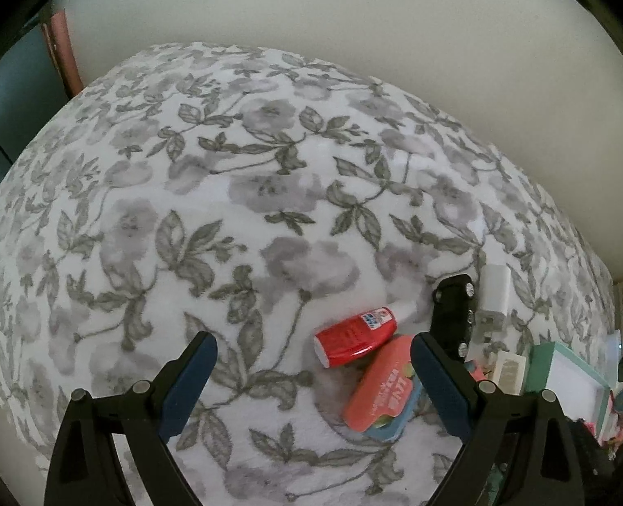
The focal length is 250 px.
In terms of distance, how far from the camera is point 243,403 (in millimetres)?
135

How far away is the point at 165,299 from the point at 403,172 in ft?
0.771

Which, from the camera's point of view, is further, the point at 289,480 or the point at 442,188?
the point at 442,188

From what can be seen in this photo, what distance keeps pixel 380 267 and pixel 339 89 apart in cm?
25.1

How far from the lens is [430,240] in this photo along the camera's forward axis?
200 mm

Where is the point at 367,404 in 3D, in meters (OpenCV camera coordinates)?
(0.033, 0.089, 0.126)

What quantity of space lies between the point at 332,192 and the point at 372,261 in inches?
2.57

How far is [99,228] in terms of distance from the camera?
169 millimetres

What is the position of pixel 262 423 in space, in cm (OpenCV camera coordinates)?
(-3.2, 10.8, 13.1)

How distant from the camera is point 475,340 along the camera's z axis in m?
0.169

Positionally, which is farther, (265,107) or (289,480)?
(265,107)

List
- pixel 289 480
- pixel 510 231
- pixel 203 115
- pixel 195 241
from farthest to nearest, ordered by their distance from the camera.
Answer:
pixel 203 115 → pixel 510 231 → pixel 195 241 → pixel 289 480

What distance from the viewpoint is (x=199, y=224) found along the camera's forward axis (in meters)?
0.180

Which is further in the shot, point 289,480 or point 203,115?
point 203,115

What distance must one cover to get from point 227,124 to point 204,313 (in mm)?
196

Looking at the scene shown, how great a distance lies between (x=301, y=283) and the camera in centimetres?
17.3

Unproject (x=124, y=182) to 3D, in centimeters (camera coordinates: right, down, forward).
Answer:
(-18.4, -7.2, 19.1)

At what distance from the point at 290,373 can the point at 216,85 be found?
1.143 feet

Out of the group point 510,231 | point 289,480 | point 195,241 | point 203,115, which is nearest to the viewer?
point 289,480

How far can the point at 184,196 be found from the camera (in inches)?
7.40

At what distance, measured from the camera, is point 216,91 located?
0.857ft

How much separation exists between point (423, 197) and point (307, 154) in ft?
0.379

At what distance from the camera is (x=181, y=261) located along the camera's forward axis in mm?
168
